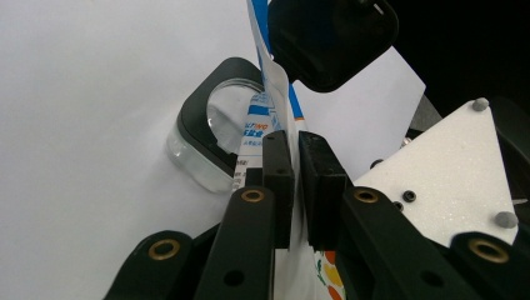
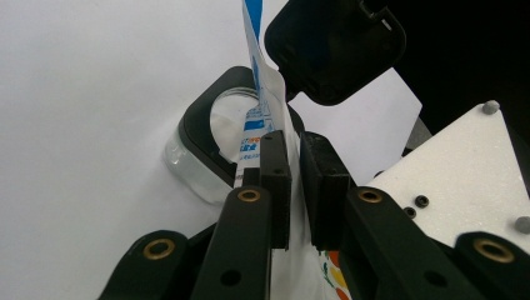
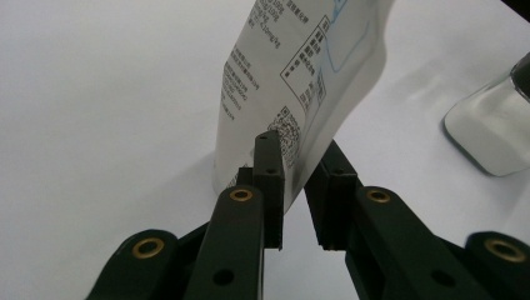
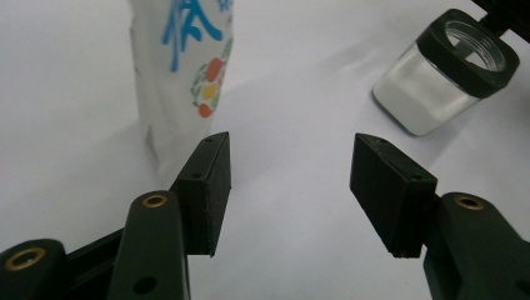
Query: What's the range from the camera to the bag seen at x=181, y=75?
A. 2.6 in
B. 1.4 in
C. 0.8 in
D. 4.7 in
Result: D.
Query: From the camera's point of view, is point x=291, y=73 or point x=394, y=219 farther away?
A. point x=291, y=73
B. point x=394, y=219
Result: A.
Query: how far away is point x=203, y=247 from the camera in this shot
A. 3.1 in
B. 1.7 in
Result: A.
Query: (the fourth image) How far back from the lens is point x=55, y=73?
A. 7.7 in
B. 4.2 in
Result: A.
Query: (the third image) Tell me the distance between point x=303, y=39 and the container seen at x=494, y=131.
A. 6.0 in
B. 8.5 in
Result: B.
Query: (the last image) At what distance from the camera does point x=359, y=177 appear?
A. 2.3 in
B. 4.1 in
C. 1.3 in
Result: B.
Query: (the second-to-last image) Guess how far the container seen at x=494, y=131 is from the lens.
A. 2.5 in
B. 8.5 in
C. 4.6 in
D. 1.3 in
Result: B.
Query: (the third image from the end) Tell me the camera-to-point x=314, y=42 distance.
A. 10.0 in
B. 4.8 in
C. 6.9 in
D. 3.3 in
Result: C.
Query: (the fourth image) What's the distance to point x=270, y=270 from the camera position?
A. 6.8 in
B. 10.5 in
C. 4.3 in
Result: A.
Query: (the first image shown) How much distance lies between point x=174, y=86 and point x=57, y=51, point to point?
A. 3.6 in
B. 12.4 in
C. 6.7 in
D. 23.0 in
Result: A.
